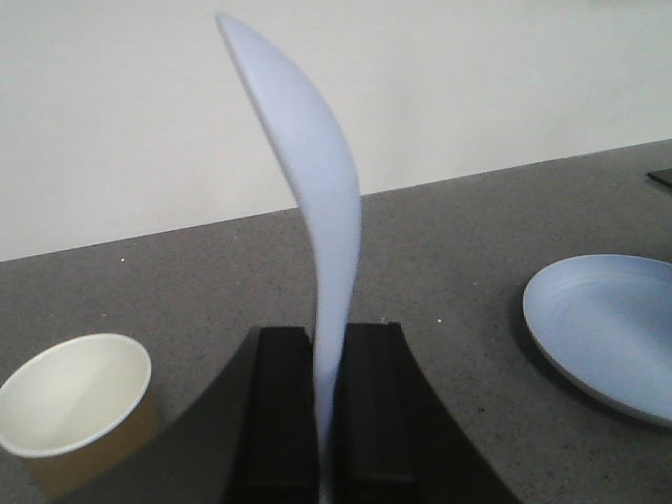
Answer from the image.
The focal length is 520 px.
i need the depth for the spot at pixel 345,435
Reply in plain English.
The spot at pixel 345,435 has a depth from the camera of 3.2 inches.

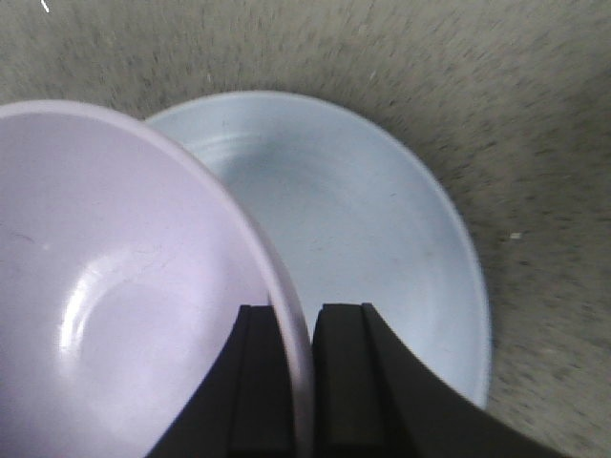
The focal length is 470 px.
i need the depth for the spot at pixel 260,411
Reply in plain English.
The spot at pixel 260,411 has a depth from the camera of 2.9 inches.

